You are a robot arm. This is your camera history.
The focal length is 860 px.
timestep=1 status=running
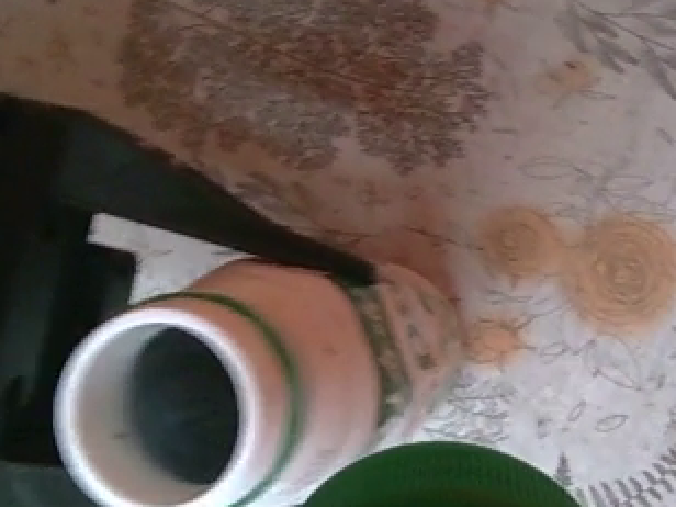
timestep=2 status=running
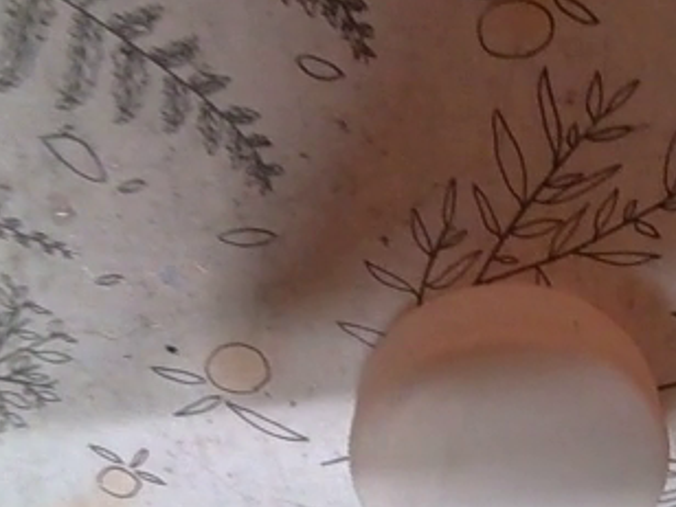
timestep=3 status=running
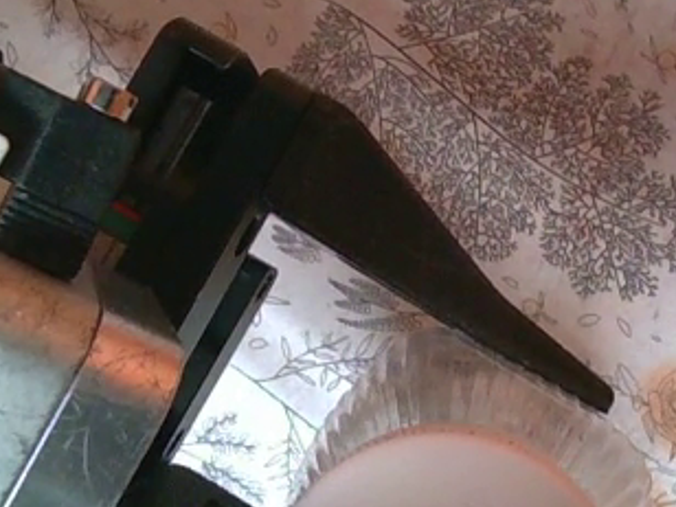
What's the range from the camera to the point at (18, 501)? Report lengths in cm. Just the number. 7.9
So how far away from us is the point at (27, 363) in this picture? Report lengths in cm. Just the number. 7.7
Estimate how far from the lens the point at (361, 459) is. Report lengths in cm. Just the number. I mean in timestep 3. 8.7
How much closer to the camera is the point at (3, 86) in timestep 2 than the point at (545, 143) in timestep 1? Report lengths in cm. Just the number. 22.1
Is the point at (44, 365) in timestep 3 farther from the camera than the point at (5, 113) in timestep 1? no
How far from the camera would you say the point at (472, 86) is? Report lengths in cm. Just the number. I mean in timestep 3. 29.7
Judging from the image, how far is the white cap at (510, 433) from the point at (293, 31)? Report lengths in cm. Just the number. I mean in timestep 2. 5.3
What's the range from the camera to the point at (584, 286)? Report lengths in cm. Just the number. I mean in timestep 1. 31.8
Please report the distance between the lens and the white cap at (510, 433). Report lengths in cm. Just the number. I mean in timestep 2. 10.2
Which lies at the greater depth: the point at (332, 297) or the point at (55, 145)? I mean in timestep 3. point at (332, 297)
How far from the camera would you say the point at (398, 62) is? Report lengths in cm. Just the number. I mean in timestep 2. 9.6
